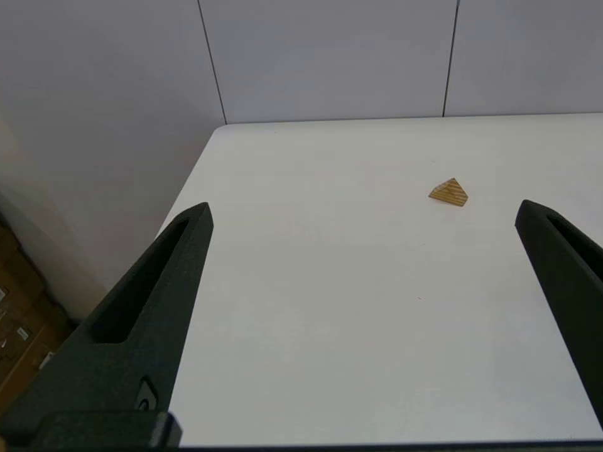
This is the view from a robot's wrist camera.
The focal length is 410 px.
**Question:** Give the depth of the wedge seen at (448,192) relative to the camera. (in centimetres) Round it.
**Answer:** 53

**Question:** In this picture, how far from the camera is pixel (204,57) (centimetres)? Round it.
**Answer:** 68

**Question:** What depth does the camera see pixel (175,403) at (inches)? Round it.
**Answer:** 14

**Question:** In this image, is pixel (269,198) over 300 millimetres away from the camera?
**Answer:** Yep

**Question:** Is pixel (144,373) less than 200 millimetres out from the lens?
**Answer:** Yep

